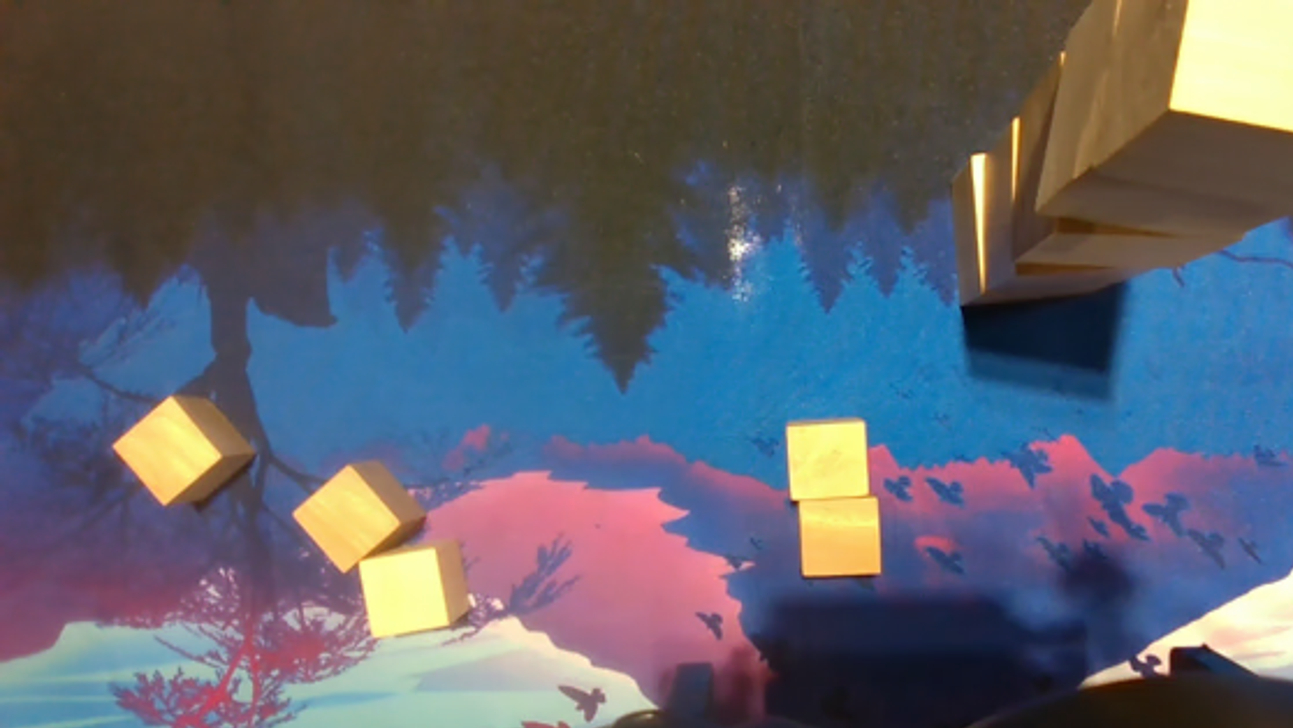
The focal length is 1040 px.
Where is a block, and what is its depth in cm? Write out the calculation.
Pixel: (181, 448)
Endpoints: (151, 413), (217, 488)
Apparent size = sqrt((217 - 151)^2 + (488 - 413)^2) = 100 px
Actual size: about 3.7 cm
Distance from the camera = focal length * actual size / apparent size = 1040 * 3.7 / 100 = 38.5 cm
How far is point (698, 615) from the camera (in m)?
0.427
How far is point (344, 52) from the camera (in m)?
0.423
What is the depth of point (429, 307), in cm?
42.5
